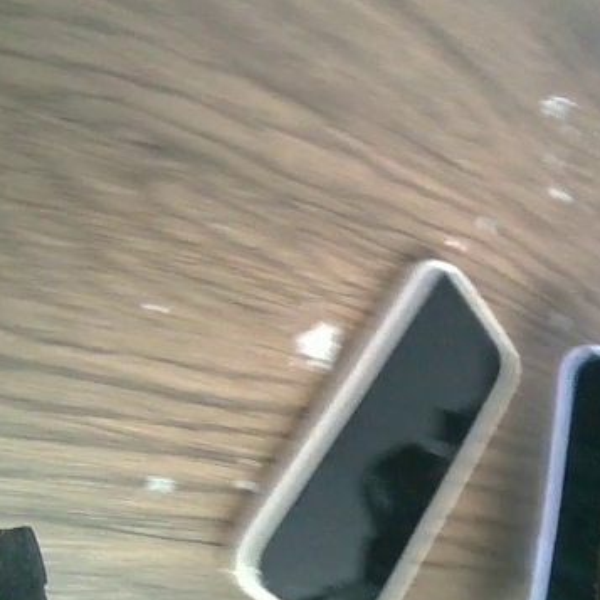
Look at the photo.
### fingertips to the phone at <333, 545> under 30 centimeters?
Yes.

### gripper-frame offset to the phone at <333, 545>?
Right: 0.6 centimeters, down: 10.4 centimeters, forward: 11.4 centimeters.

